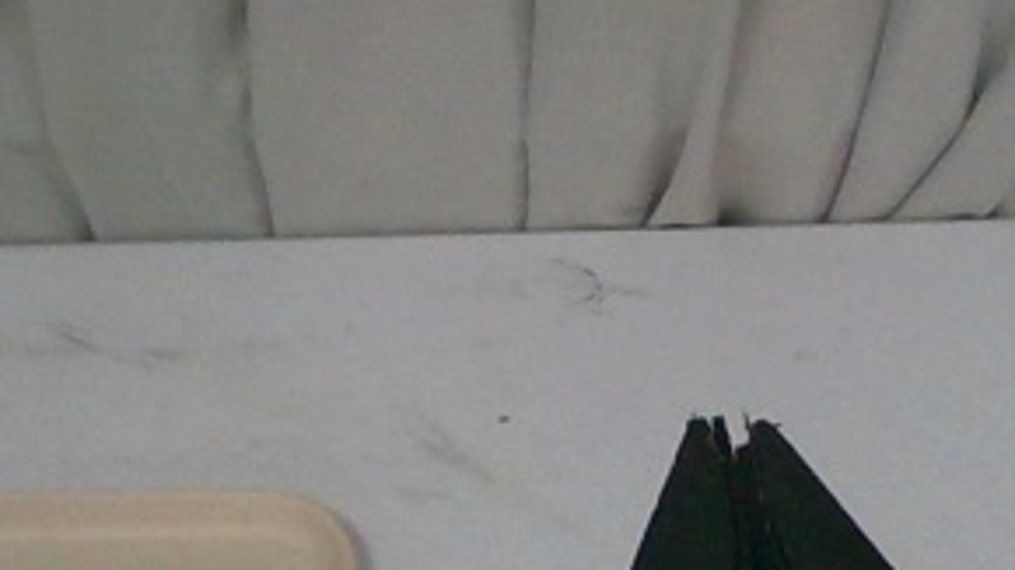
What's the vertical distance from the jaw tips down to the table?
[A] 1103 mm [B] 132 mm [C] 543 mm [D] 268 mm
[D] 268 mm
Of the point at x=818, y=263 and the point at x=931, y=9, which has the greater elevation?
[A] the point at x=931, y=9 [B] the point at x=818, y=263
[A] the point at x=931, y=9
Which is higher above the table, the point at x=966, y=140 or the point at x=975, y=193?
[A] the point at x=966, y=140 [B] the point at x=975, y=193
[A] the point at x=966, y=140
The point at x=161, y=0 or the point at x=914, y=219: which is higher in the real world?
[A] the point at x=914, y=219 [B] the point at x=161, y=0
[B] the point at x=161, y=0
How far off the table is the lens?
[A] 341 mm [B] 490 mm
[A] 341 mm
